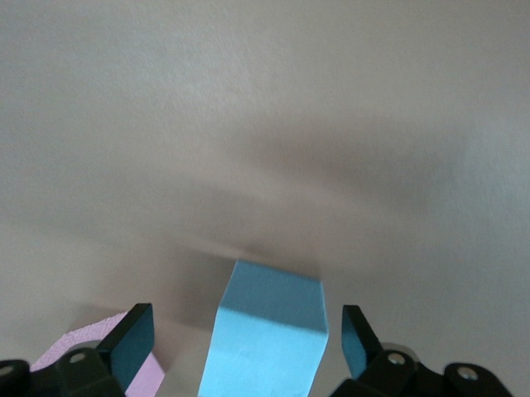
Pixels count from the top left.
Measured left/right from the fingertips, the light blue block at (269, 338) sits 1 centimetre to the right.
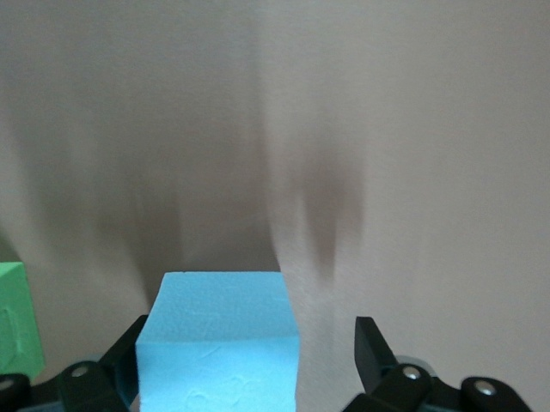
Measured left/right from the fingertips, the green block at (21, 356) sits 11 centimetres to the left.
